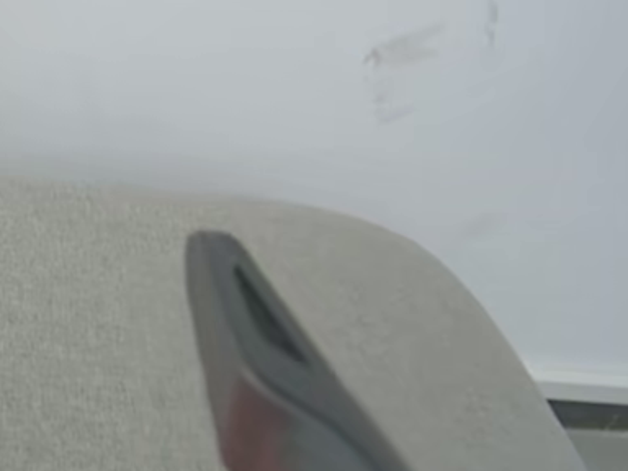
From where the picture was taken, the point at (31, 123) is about 54.2cm away.
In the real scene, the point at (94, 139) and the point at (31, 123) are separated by 4.8cm, point to point.
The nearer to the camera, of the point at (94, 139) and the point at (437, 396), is the point at (437, 396).
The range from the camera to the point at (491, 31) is 59.1cm.
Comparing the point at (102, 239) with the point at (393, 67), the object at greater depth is the point at (393, 67).
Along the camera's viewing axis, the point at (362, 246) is 44.6cm out.
